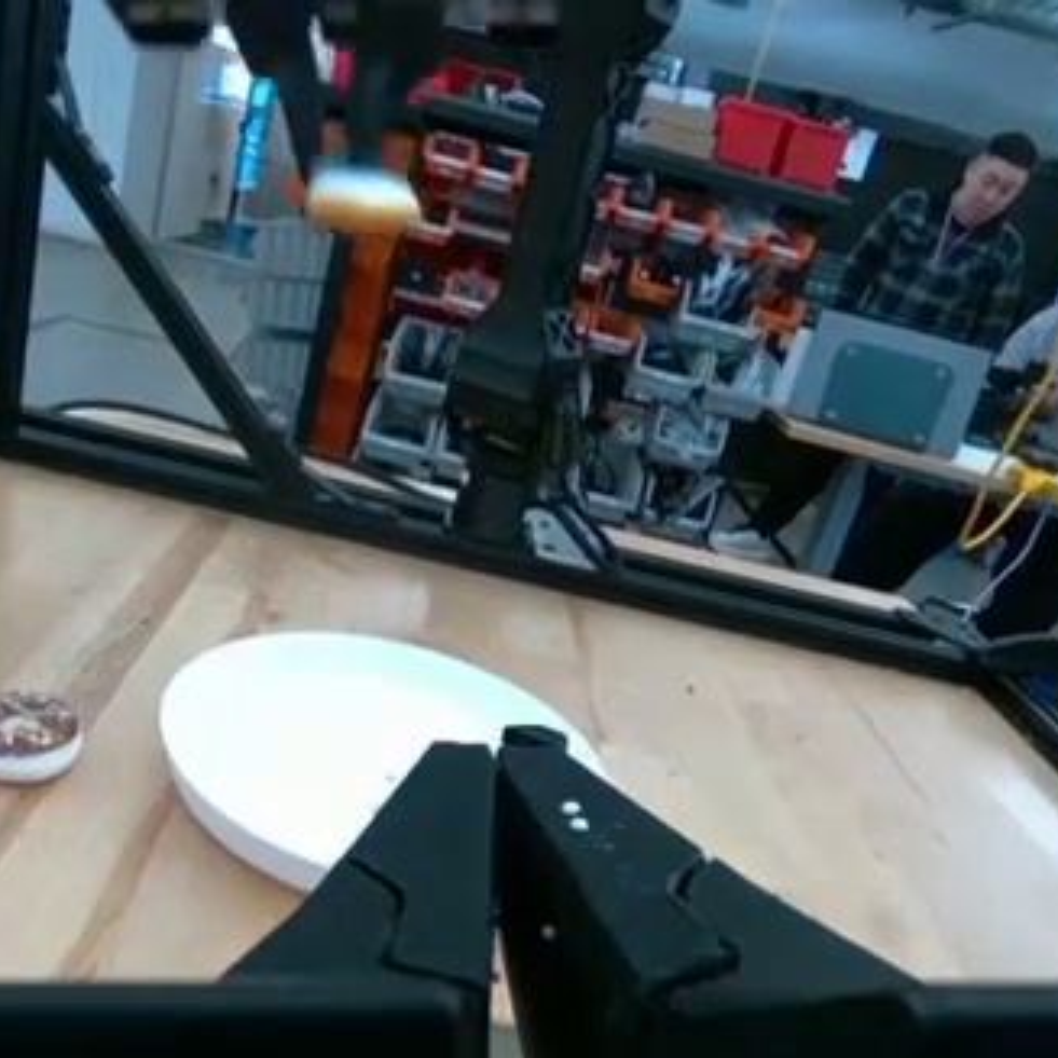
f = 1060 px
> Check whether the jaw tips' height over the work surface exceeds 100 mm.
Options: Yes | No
Yes
